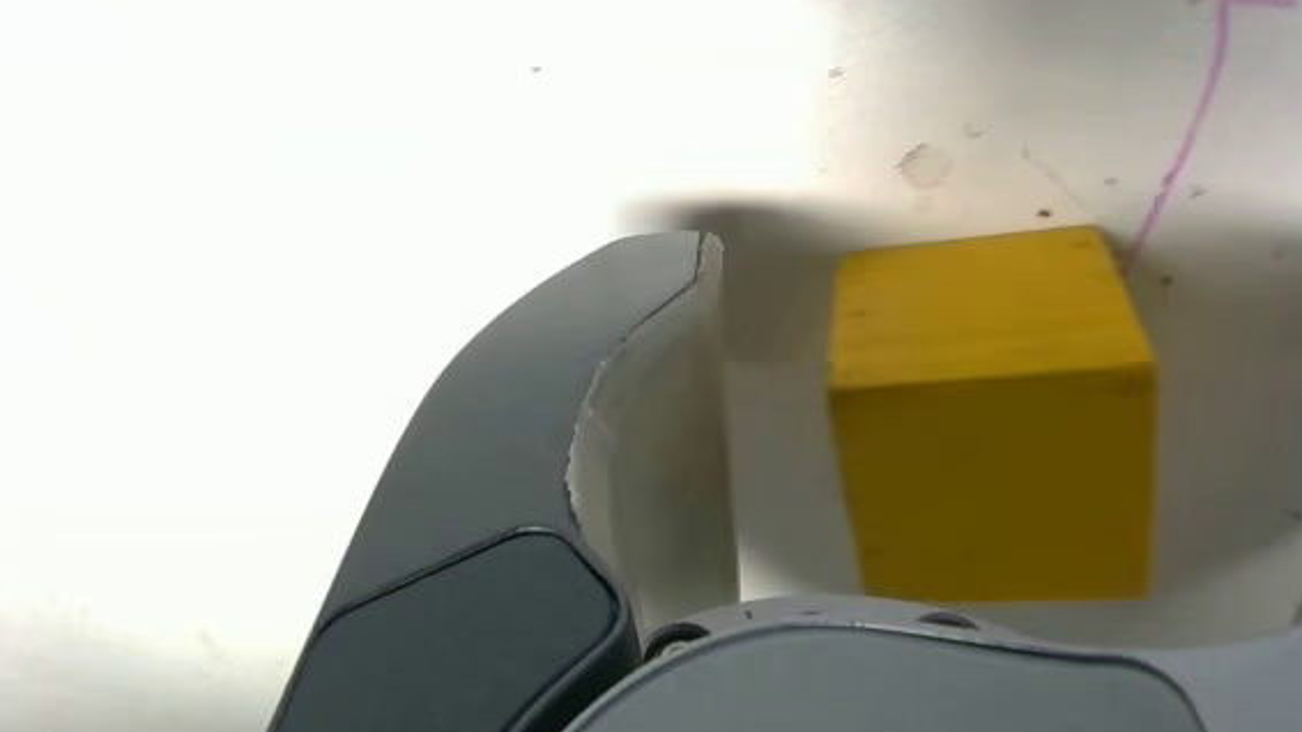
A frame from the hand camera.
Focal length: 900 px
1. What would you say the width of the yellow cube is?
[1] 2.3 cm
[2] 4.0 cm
[2]
